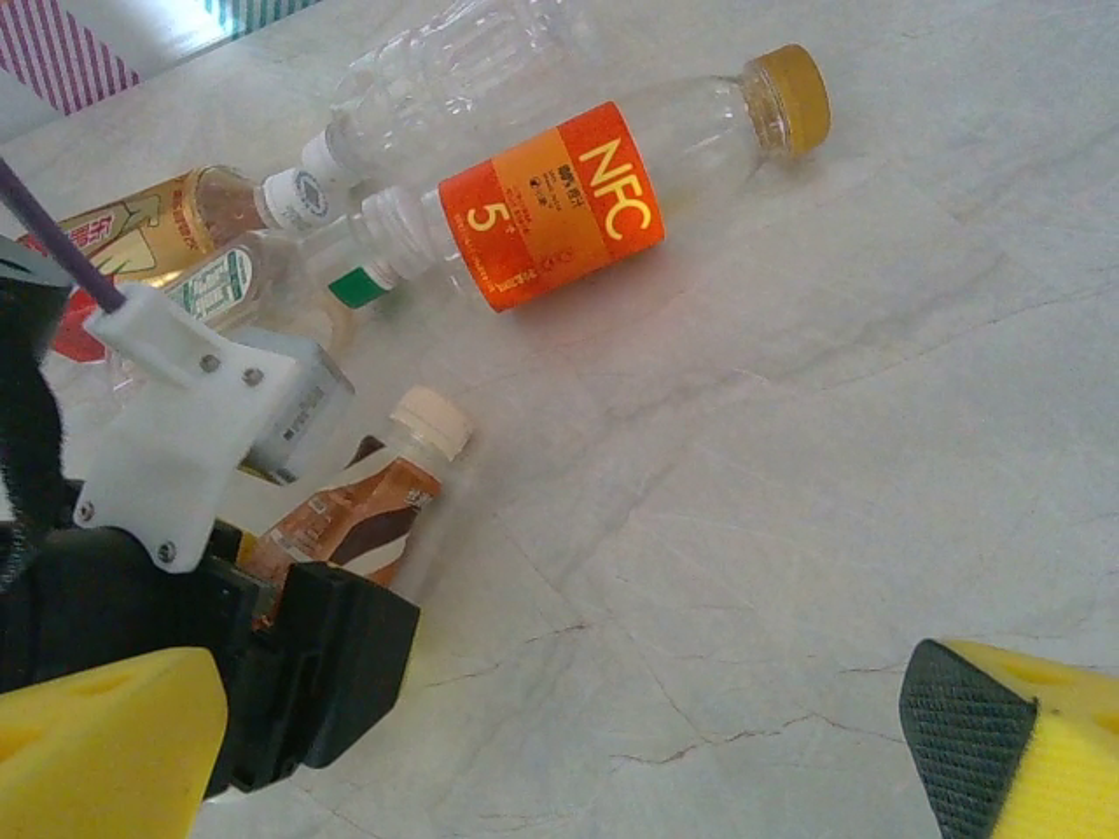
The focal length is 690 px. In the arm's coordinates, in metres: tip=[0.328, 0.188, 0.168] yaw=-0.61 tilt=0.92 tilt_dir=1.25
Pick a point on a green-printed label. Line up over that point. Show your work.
Green-printed label: at (215, 287)
Spot straight below the gripper: (728, 702)
Gap right in the image: about -0.197 m
Gap up in the image: about 0.173 m
Image right, in the arm's axes = (cos(yaw), sin(yaw)) = (cos(-0.61), sin(-0.61)) = (0.820, -0.573)
Image up, in the arm's axes = (-sin(yaw), cos(yaw)) = (0.573, 0.820)
Move = gap right * image right + gap up * image up = -0.197 * (0.820, -0.573) + 0.173 * (0.573, 0.820) = (-0.062, 0.255) m
Goal = tip + move = (0.328, 0.188) + (-0.062, 0.255) = (0.266, 0.443) m
Length of the move = sqrt((-0.062)^2 + 0.255^2) = 0.262 m
Already lined up (within 0.02 m)? 0.262 >= 0.02, so no
